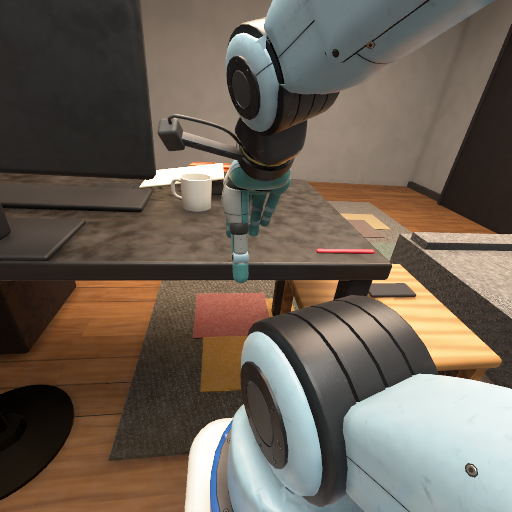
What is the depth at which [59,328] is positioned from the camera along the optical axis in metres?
1.350

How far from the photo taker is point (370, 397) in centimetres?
17.2

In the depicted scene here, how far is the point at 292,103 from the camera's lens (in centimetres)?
20.5

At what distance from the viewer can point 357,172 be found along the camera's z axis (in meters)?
4.296

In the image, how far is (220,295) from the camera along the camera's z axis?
163.3 cm

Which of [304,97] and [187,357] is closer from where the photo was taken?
[304,97]

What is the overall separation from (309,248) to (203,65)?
144.00 inches

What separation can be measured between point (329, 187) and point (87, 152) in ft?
12.832

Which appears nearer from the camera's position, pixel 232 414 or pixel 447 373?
pixel 232 414

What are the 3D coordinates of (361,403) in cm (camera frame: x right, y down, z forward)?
(6.3, 8.8, 16.6)

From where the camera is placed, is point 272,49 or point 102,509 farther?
point 102,509

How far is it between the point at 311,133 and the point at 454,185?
1954 millimetres

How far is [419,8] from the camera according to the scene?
0.116 m

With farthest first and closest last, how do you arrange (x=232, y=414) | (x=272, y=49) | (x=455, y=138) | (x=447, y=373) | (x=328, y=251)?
1. (x=455, y=138)
2. (x=447, y=373)
3. (x=232, y=414)
4. (x=328, y=251)
5. (x=272, y=49)

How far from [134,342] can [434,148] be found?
4.567m

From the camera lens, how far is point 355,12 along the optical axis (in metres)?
0.131

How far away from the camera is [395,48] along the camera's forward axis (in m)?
0.137

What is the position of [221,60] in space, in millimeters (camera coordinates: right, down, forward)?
(-419, -2372, 3389)

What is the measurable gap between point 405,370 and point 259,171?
0.218 meters

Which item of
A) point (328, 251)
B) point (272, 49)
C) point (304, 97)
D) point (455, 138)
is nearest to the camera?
point (272, 49)

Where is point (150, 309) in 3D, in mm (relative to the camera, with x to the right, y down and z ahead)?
(-573, 291, 1518)

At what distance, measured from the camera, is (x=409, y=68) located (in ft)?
12.059

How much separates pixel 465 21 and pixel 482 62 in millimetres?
679
